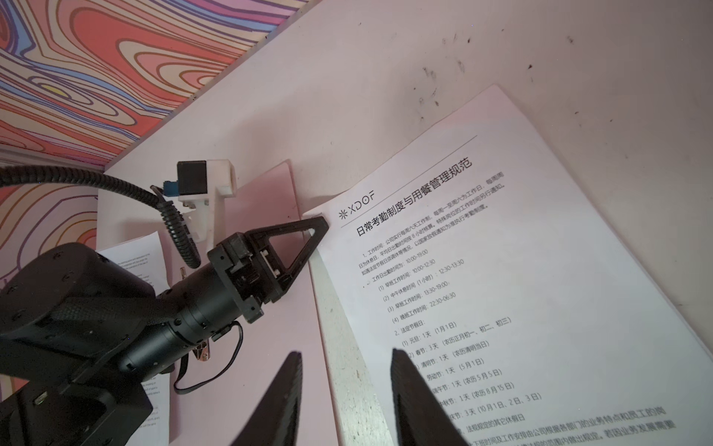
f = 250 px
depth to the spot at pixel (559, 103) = 184 millimetres.
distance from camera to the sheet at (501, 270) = 193 millimetres.
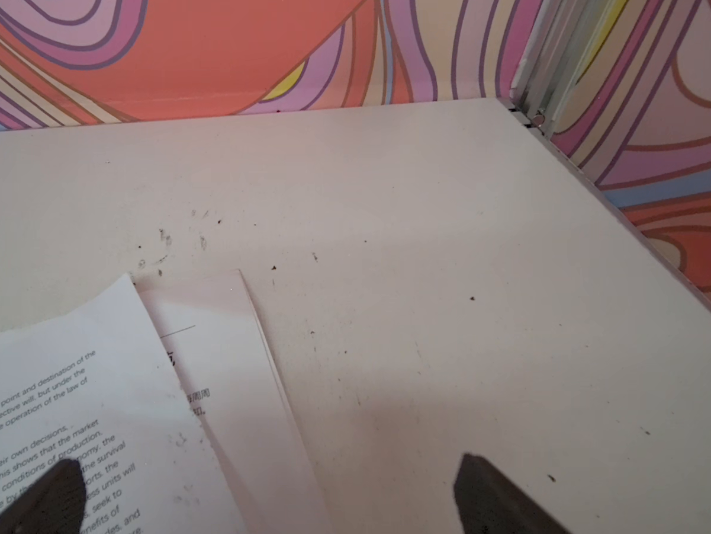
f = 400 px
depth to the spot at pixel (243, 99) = 380 millimetres.
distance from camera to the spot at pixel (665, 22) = 329 millimetres.
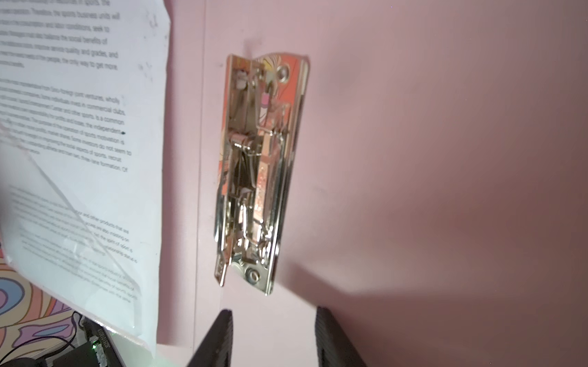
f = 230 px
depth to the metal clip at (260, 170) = 100 millimetres.
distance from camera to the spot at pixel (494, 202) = 63 millimetres.
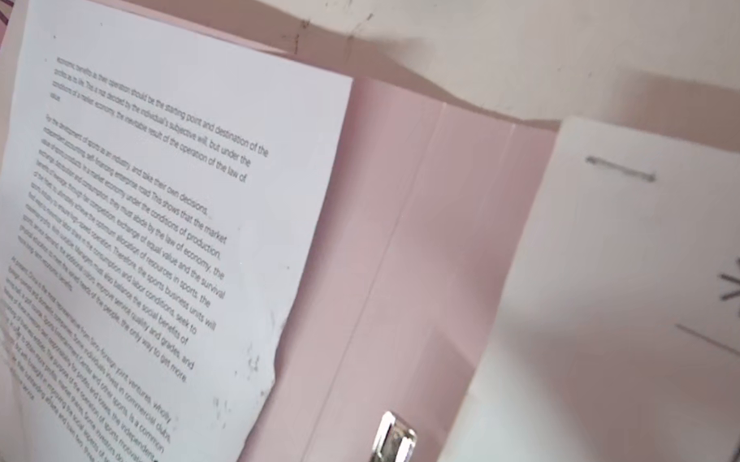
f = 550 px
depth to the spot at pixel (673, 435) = 120 millimetres.
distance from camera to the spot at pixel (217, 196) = 204 millimetres.
